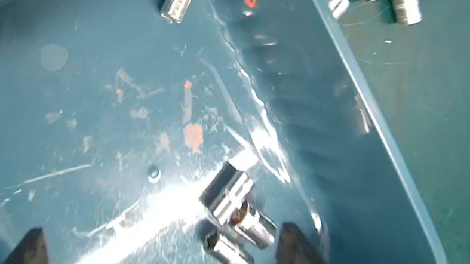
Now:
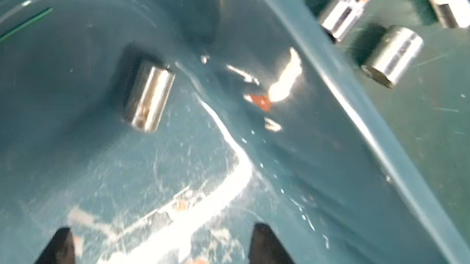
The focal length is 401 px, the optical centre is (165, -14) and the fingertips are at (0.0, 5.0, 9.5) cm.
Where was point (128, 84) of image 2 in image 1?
out of view
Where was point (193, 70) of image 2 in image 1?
out of view
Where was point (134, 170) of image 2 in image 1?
[161, 51]
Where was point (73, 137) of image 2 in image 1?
[126, 20]
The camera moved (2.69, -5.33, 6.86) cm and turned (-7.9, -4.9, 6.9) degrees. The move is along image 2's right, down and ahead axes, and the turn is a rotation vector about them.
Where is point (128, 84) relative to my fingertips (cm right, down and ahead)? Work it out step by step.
Match in image 1: out of view, so can't triangulate
Estimated depth ≈ 12.8 cm
Right of the camera ≈ -1.2 cm
Down from the camera ≈ 2.9 cm
Offset = (right, down, depth) − fingertips = (-1.2, 2.9, 12.8) − (0.0, 5.0, 9.5) = (-1.2, -2.1, 3.3) cm
If I closed now, would that point be between the fingertips? no
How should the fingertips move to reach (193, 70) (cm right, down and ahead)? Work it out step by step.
Match in image 1: out of view, so can't triangulate
Estimated depth ≈ 13.3 cm
Right of the camera ≈ 0.9 cm
Down from the camera ≈ 2.6 cm
Offset = (right, down, depth) − fingertips = (0.9, 2.6, 13.3) − (0.0, 5.0, 9.5) = (0.9, -2.4, 3.8) cm
If I closed now, would that point be between the fingertips? no
